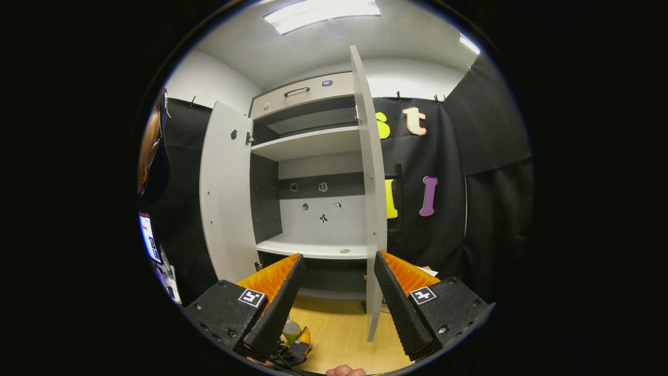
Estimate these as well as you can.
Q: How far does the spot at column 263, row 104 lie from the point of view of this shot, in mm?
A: 531 mm
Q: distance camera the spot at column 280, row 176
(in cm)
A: 82.8 cm
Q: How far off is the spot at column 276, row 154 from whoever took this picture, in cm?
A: 66.9 cm
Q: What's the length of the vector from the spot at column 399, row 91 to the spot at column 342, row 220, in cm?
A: 118.1 cm
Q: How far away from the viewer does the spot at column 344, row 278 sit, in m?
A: 0.626 m
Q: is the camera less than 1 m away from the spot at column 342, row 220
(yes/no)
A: yes
